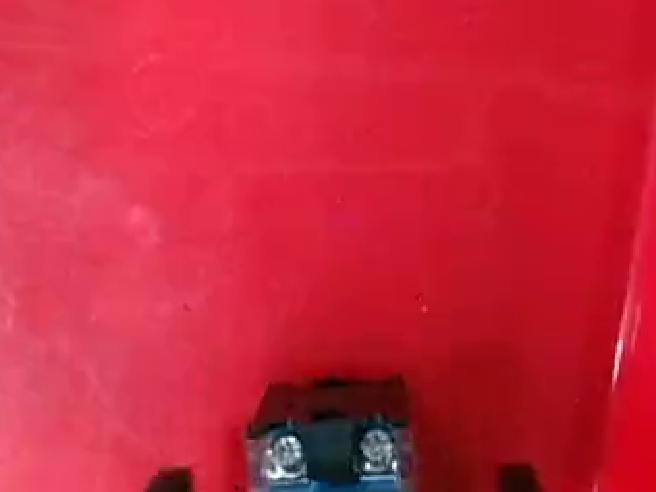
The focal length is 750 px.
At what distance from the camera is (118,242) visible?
0.167 m

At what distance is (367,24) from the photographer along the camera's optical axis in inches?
6.29

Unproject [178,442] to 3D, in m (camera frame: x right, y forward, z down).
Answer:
(-0.033, 0.169, 0.043)

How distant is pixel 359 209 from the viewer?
16.2cm

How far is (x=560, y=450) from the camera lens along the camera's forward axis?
16.2cm

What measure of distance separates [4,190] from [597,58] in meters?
0.132

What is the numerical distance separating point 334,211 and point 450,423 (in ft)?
0.174

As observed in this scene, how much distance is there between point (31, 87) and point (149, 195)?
0.113ft

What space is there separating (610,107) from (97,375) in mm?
126

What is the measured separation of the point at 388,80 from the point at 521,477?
0.086 metres

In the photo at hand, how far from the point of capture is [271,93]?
0.533 feet

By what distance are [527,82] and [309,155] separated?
50 mm

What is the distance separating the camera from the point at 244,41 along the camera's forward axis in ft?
0.532

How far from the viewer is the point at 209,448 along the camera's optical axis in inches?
6.64

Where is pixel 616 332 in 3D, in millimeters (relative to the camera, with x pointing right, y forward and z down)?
(63, 159, 19)

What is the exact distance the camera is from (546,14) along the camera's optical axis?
0.156 meters

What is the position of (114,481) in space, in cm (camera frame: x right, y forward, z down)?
(-4.7, 17.1, 5.2)

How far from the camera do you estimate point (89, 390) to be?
17.0cm
